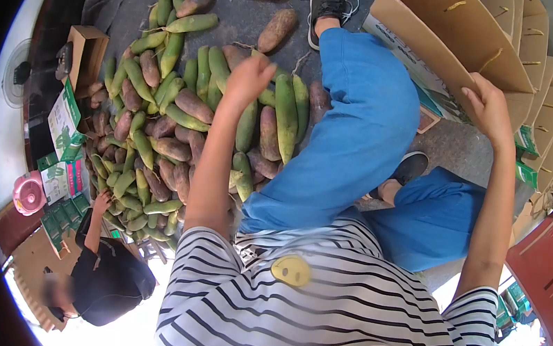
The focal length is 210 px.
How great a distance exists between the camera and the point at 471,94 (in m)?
0.220

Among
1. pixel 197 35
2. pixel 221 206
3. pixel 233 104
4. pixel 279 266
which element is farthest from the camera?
pixel 197 35

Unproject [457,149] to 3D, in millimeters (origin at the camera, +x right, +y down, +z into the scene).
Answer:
(646, -75, 565)

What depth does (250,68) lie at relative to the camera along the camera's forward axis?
1.060 feet

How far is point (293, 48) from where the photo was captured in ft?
1.899

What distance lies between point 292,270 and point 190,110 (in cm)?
57.7

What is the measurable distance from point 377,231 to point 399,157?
8.06 inches

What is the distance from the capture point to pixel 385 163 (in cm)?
25.3

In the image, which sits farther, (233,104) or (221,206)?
(221,206)

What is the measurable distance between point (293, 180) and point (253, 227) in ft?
0.475

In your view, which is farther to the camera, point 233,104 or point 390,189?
point 390,189

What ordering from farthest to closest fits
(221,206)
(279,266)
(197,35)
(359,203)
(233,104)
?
(197,35)
(359,203)
(221,206)
(233,104)
(279,266)

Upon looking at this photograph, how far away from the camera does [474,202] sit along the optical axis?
10.18 inches

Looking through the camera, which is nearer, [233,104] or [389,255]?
[233,104]

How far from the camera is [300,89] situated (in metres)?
0.581

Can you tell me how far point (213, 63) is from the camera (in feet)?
1.878

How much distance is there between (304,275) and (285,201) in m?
0.145

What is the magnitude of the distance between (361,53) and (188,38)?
0.693 metres

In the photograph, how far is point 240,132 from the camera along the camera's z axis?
0.638 metres

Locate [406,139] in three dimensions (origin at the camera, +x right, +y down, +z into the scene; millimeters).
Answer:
(162, -41, 229)

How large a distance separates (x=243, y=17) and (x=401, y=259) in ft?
2.701

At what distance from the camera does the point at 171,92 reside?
642 mm

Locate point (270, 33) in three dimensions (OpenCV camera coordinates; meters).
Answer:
(-0.033, -0.402, 0.528)
